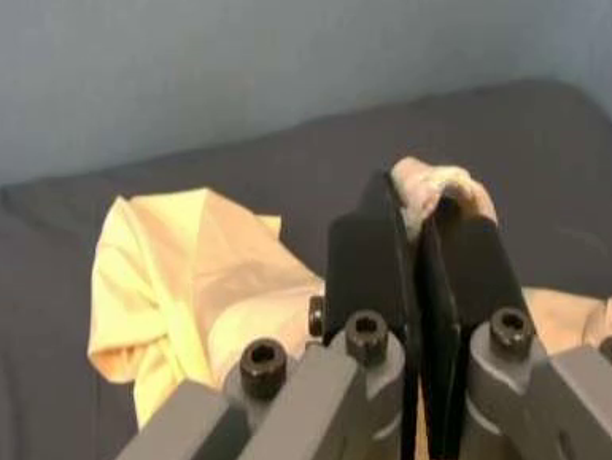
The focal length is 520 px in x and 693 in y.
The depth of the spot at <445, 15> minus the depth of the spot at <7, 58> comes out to 13.1 centimeters.
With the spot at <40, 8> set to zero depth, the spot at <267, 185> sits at 12.9 centimeters.
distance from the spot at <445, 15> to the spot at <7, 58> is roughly 51.2 centimeters
